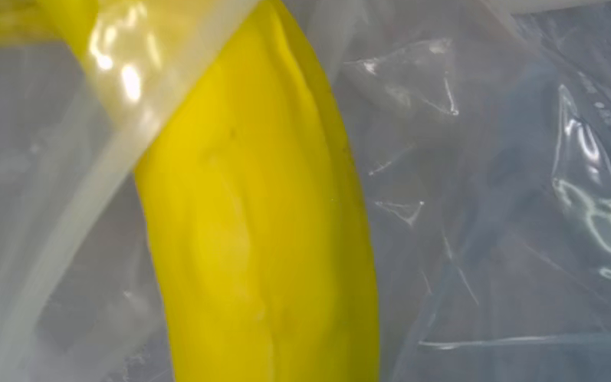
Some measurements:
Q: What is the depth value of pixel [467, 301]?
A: 11.9 inches
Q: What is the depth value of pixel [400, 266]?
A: 11.4 inches
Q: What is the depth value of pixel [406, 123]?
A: 11.8 inches
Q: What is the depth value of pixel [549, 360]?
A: 12.4 inches
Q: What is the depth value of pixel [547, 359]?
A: 12.4 inches
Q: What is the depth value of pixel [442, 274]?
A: 11.7 inches
